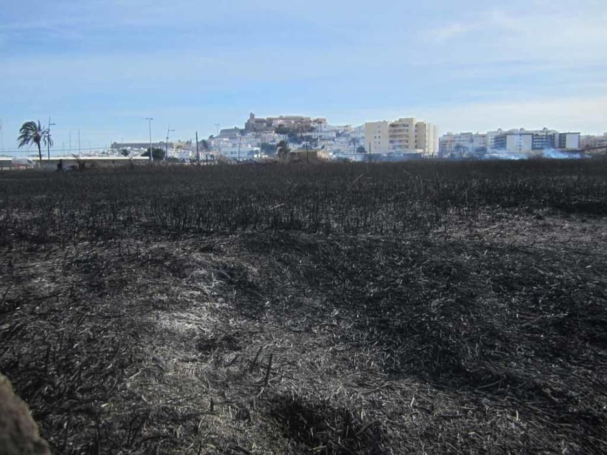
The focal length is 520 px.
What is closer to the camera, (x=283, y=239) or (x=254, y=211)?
(x=283, y=239)

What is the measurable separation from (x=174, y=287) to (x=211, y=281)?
48 centimetres

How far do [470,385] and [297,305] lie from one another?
2.07 metres

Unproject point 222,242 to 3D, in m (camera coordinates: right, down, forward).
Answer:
(-1.23, 0.22, 7.95)

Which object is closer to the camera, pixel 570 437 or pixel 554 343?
pixel 570 437

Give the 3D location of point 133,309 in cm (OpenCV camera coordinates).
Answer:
(-163, 79, 502)

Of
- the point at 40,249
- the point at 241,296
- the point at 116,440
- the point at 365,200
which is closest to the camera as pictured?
the point at 116,440

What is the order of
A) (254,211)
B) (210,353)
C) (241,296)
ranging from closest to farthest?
(210,353)
(241,296)
(254,211)

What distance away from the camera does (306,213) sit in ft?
36.3

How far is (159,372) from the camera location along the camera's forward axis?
3980 mm

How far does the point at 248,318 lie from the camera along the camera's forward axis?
5391mm

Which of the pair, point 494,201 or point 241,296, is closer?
point 241,296

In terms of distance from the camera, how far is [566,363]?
4594 mm

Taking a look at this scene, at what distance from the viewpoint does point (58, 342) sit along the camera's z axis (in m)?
4.17

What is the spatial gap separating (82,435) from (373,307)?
3.33 m

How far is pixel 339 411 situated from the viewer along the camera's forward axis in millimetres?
3744

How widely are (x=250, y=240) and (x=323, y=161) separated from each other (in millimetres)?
40388

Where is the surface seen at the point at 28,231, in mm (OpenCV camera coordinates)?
(-4731, 62, 9008)

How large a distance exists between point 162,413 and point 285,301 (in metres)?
2.54

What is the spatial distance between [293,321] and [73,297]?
219 centimetres

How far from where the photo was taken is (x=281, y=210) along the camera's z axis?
448 inches

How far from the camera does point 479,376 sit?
438 cm

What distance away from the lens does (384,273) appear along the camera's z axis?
6551 mm
